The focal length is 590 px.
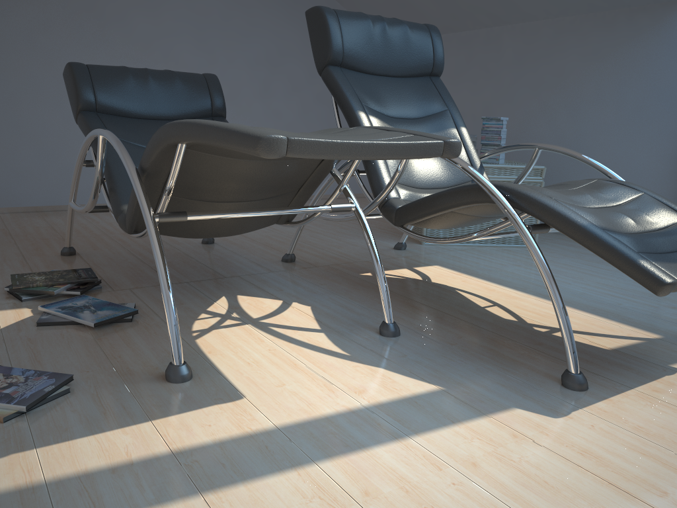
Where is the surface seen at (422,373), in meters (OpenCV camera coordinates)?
(0.25, 0.36, 1.76)

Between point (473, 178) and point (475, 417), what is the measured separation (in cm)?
81

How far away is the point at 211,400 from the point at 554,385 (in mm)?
977

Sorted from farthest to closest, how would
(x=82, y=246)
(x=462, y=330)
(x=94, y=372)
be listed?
(x=82, y=246)
(x=462, y=330)
(x=94, y=372)

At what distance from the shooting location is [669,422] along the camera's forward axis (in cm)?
152

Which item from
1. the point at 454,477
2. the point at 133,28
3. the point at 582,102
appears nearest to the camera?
the point at 454,477

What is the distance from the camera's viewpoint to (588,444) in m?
1.39

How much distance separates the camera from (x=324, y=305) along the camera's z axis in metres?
2.37

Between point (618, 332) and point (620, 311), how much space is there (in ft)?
0.99

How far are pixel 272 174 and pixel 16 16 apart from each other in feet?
10.1

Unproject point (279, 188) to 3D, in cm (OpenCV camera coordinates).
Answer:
(-22, -25, 218)

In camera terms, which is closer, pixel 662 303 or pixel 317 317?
pixel 317 317

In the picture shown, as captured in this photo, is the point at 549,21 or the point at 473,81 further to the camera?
the point at 473,81

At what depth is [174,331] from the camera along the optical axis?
5.41 feet

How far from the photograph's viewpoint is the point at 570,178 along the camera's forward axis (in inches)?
163

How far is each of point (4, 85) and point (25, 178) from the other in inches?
25.4

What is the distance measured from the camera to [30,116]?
4.17 meters

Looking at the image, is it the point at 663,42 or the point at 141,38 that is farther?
the point at 141,38

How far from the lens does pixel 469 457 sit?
132cm

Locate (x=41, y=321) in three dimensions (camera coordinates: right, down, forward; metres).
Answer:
(-1.02, 0.23, 2.02)

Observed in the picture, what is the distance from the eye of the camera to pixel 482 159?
9.54ft

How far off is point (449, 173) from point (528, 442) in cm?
160

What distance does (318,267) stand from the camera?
2989mm
